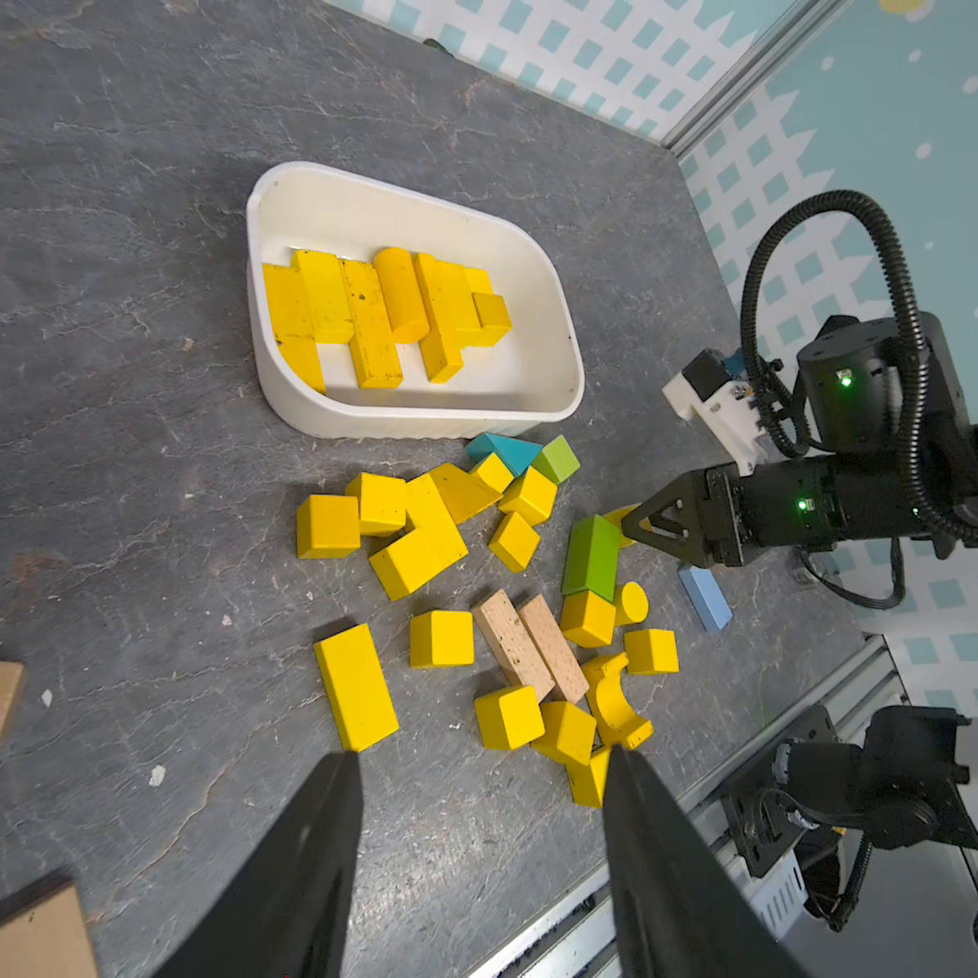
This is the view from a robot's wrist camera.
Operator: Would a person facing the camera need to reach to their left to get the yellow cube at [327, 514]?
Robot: No
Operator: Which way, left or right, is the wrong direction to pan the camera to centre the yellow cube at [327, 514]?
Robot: Right
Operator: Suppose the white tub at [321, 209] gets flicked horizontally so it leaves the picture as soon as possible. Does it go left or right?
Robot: Left
